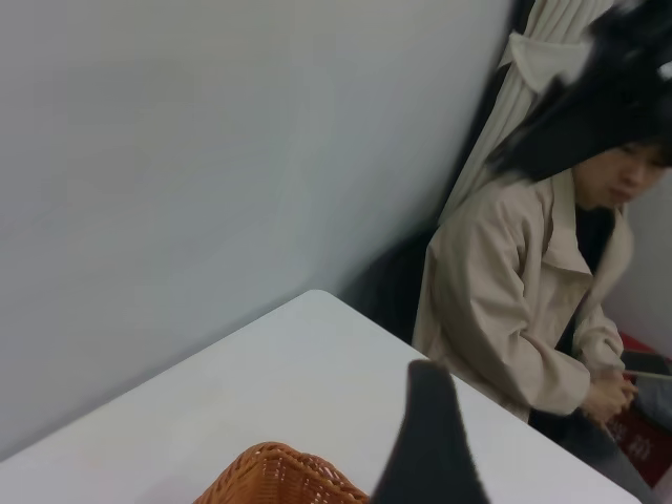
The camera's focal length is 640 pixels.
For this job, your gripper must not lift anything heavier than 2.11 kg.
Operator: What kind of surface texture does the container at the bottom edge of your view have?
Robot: A woven, wicker-like texture
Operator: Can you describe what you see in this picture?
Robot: A brown woven basket sits on a white table beside a plain grey wall, with a person in a beige jacket seated on the far side and blurry dark gripper parts in front.
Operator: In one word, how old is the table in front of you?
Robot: I can't tell; a photo doesn't show the table's age.
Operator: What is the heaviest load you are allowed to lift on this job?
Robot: 2.11 kg
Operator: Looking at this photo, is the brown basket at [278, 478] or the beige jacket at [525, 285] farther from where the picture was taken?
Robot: The beige jacket
